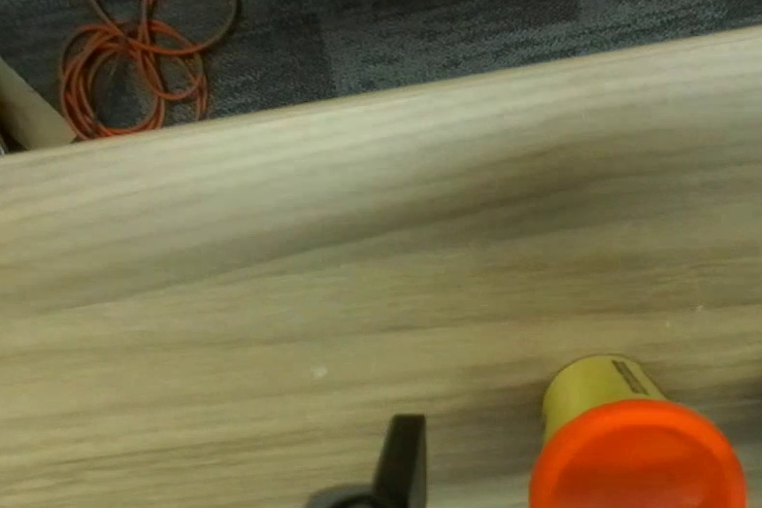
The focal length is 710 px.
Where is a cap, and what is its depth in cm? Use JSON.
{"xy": [638, 495], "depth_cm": 16.9}
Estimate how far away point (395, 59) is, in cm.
117.1
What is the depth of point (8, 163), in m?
0.196
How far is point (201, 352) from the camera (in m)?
0.213
